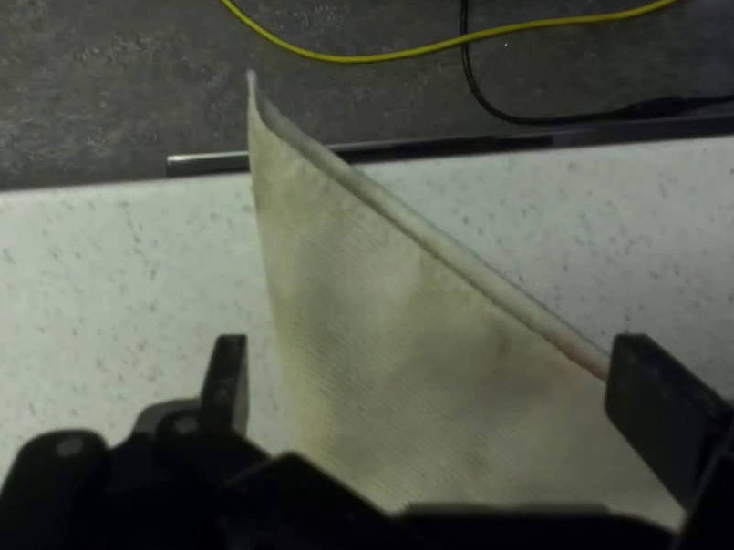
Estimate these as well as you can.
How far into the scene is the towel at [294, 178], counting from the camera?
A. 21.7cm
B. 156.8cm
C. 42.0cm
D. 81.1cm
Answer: A.
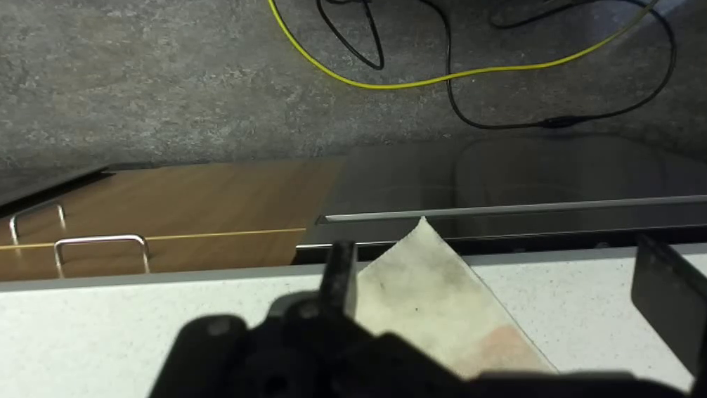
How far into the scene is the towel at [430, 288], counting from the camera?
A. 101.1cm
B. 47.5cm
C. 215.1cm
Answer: B.
